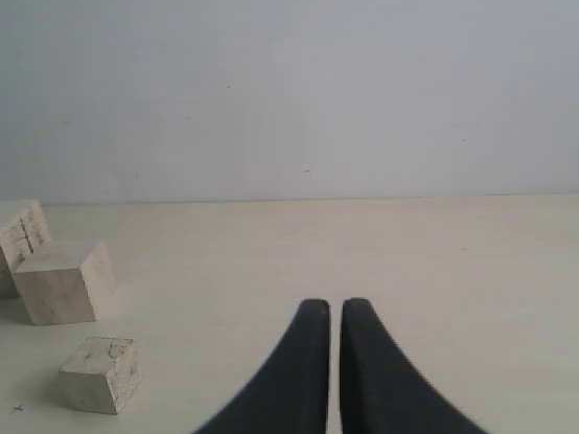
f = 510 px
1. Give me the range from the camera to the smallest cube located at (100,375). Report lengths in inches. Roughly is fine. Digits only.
15
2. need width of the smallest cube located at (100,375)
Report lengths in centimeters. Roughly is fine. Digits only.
6
